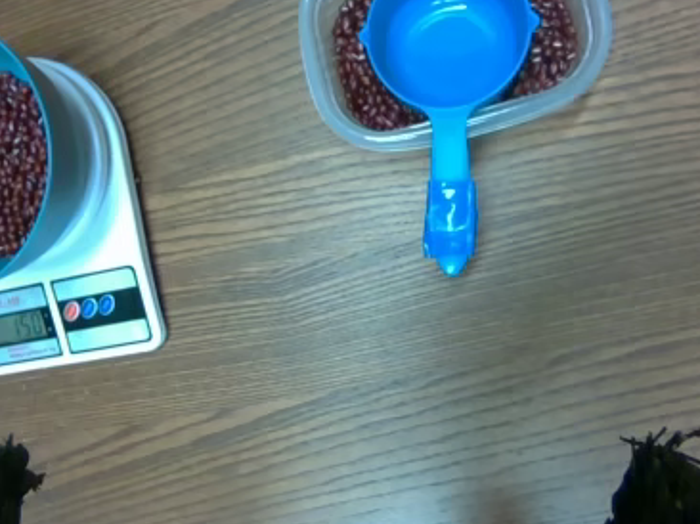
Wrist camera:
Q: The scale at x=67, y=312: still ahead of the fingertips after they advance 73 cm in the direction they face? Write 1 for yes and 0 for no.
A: 0
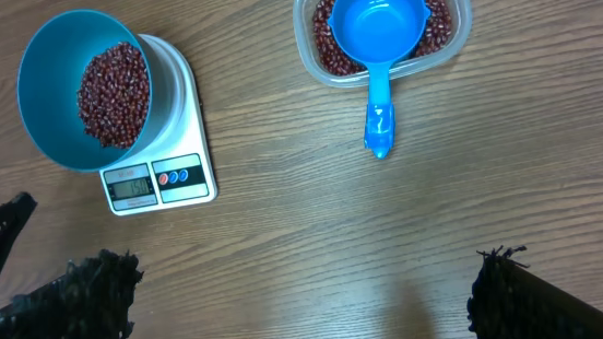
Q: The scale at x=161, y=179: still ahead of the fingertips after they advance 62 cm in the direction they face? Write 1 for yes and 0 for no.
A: 0
